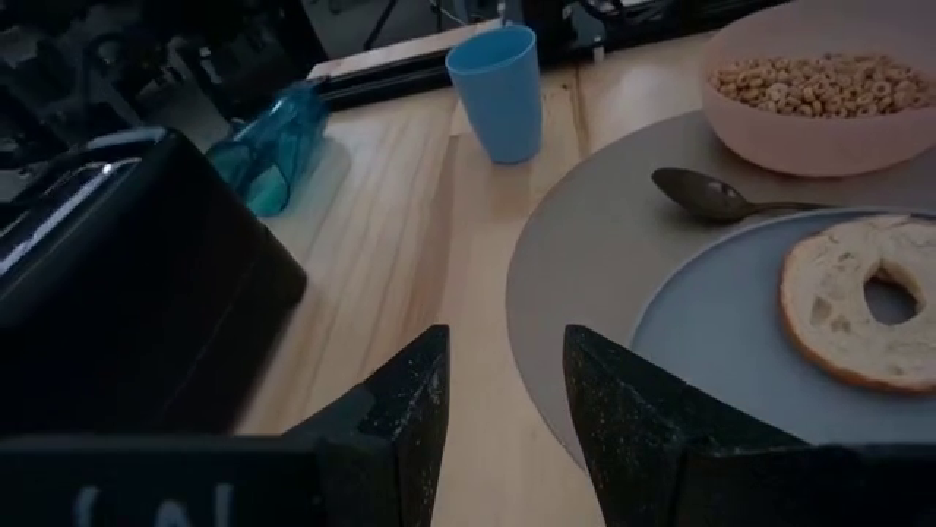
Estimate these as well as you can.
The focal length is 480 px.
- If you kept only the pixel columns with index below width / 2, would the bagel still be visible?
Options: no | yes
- no
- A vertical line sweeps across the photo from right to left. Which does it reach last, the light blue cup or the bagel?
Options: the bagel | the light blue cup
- the light blue cup
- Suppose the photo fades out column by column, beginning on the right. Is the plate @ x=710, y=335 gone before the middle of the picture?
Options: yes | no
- yes
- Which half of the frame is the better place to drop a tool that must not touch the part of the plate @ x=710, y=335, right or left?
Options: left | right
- left
